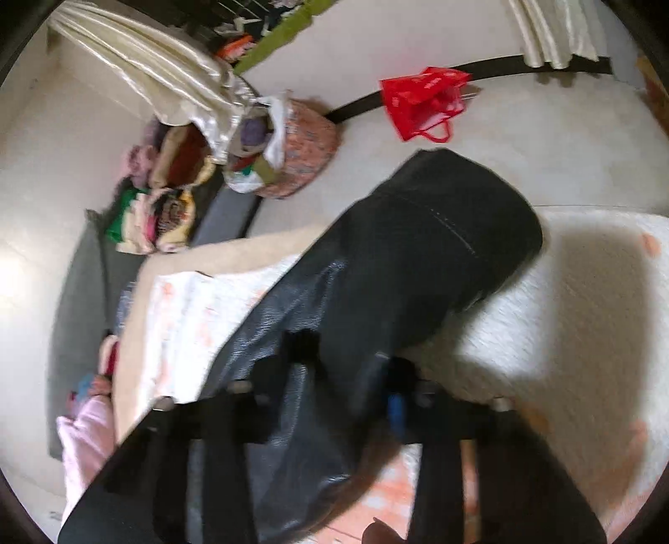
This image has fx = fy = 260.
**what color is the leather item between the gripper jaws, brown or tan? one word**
black

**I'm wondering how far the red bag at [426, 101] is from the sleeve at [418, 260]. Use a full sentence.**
The vector from the sleeve at [418, 260] to the red bag at [426, 101] has a length of 98.1cm.

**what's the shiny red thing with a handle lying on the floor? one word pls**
bag

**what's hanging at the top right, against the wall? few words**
a cream-colored curtain

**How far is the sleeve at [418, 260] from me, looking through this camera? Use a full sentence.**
The camera sees the sleeve at [418, 260] at a depth of 9.1cm.

